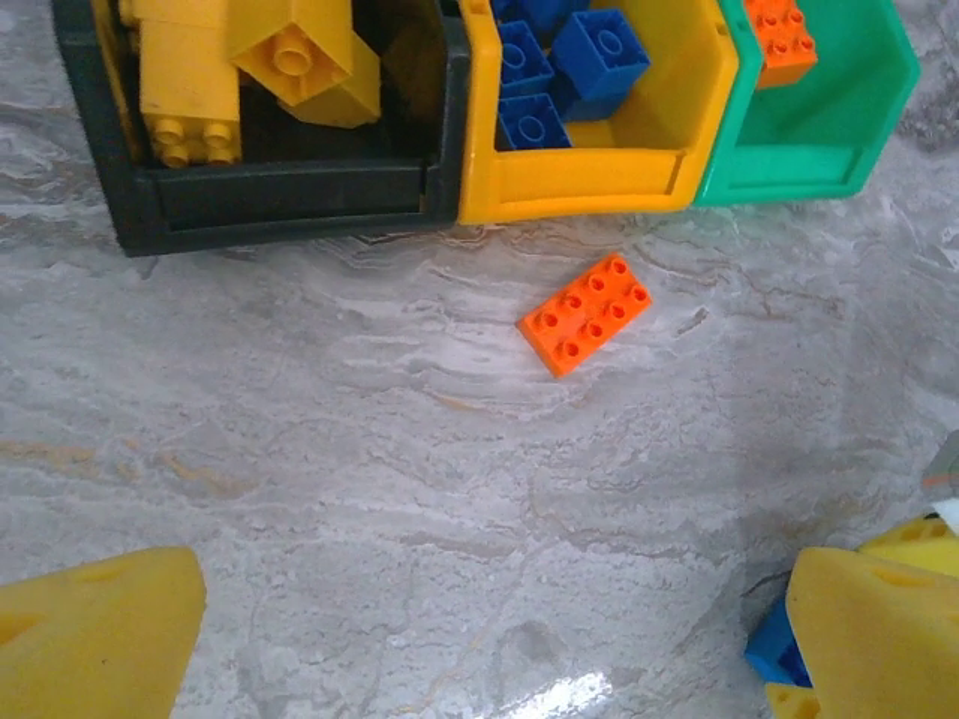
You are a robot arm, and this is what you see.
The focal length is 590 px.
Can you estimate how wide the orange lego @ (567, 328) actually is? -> About 3.0 centimeters.
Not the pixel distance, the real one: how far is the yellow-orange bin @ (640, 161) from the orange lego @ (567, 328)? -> About 8.1 centimeters.
